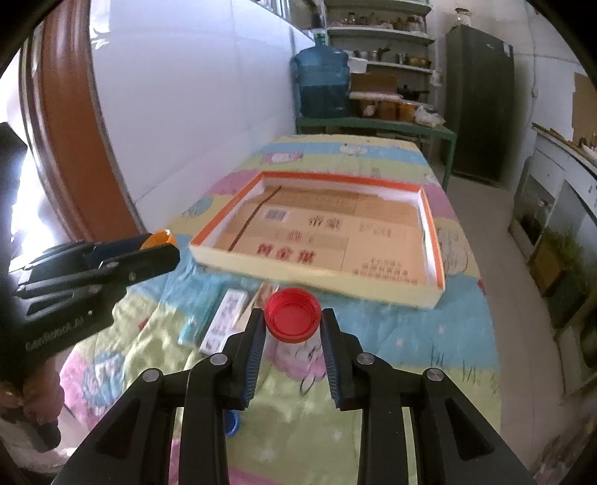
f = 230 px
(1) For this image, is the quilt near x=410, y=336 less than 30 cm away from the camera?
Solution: yes
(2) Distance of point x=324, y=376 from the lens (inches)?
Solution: approx. 6.9 in
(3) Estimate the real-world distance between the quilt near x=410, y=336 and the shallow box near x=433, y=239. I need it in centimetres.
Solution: approx. 12.8 cm
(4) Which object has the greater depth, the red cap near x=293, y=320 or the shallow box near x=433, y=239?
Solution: the shallow box
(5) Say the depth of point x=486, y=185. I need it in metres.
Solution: approx. 1.522 m
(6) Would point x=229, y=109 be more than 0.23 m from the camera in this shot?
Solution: yes
